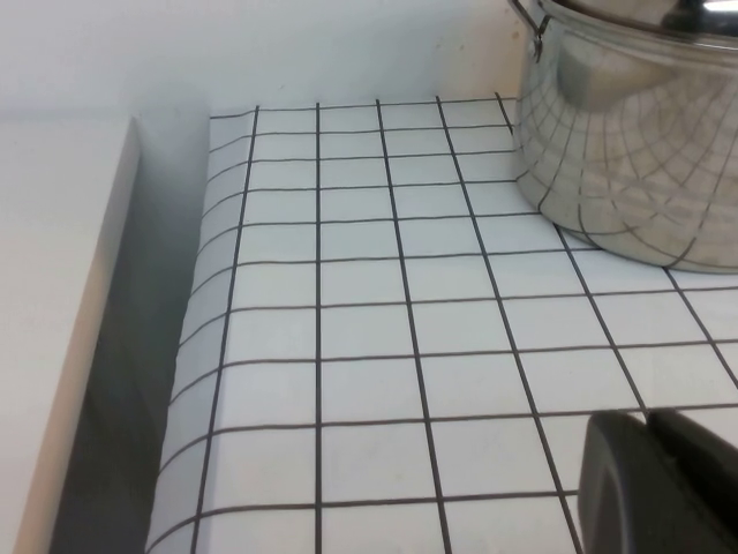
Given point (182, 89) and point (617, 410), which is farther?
point (182, 89)

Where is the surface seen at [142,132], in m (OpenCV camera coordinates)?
(-0.189, -0.131, 0.595)

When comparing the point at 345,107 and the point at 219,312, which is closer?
the point at 219,312

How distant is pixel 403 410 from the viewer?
32.7 cm

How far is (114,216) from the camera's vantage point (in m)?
0.503

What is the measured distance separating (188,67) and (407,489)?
0.408 meters

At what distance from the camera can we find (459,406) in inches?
12.86

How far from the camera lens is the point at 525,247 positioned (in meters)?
0.422

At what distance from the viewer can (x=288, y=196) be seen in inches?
18.69

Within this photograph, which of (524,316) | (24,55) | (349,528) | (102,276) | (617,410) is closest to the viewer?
(349,528)

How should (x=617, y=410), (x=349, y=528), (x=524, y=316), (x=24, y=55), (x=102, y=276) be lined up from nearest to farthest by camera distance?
(x=349, y=528) → (x=617, y=410) → (x=524, y=316) → (x=102, y=276) → (x=24, y=55)

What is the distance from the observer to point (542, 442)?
309 mm

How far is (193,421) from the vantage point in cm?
33.3

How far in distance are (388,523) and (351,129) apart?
0.346m

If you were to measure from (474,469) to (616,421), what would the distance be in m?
0.204

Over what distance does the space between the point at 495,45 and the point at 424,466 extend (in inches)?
15.23

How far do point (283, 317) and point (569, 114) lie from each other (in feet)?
0.639

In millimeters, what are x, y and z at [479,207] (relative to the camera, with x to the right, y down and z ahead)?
(75, -52, 458)

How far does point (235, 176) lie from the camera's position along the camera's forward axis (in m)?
0.501

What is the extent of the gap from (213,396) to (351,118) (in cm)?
29.9

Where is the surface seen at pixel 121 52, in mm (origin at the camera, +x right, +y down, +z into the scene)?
(-191, -184, 553)

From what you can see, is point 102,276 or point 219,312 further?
point 102,276

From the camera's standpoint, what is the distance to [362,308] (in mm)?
384
